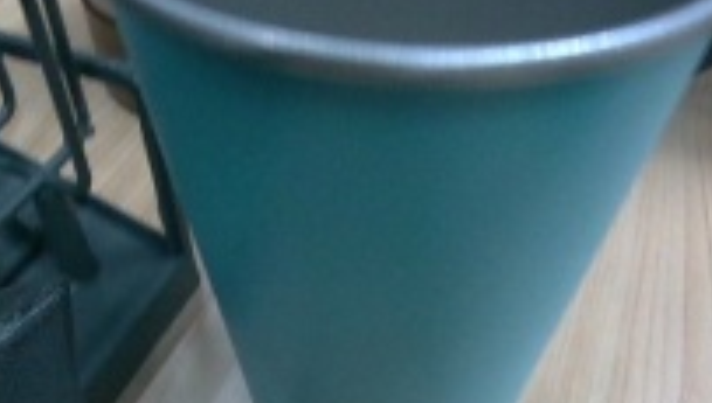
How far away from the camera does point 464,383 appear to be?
0.116m

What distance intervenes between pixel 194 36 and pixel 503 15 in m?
0.078

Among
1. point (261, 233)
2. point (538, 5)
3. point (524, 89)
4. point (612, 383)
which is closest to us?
point (524, 89)

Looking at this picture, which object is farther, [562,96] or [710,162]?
[710,162]

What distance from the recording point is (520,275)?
96 mm

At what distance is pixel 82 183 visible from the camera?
6.89 inches

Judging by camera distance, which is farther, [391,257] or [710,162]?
[710,162]

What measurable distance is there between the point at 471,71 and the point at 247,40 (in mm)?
20

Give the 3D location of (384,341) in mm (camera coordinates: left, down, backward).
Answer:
(-4, 19, -104)

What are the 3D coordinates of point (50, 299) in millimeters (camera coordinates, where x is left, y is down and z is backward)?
(34, 11, -84)

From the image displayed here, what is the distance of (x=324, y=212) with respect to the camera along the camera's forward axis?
0.280ft

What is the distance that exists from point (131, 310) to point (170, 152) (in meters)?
0.083

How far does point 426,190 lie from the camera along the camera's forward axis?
0.263 ft

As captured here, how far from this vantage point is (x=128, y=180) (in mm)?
223

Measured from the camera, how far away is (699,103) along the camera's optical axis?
25.2 centimetres

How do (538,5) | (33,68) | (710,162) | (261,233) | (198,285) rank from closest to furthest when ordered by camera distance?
(261,233)
(538,5)
(198,285)
(710,162)
(33,68)

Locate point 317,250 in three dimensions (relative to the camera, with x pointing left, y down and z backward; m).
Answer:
(0.005, 0.006, -0.091)

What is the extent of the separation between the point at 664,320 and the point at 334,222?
0.429ft

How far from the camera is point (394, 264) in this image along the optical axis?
0.297 ft

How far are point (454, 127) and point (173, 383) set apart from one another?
0.123 m

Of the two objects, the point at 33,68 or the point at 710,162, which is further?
the point at 33,68

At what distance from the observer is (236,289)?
0.365ft

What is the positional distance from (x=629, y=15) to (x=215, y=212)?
0.067 meters
